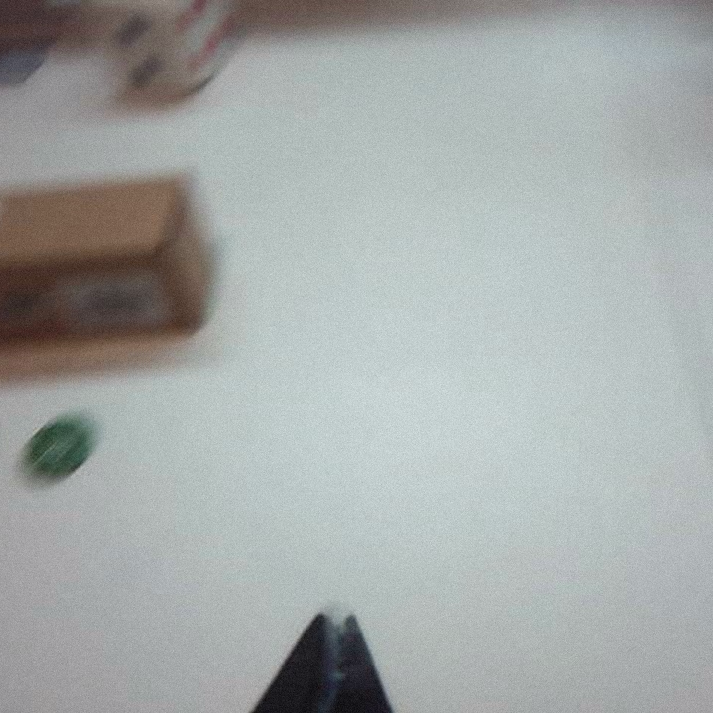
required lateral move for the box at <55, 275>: left
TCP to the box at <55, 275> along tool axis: 0.290 m
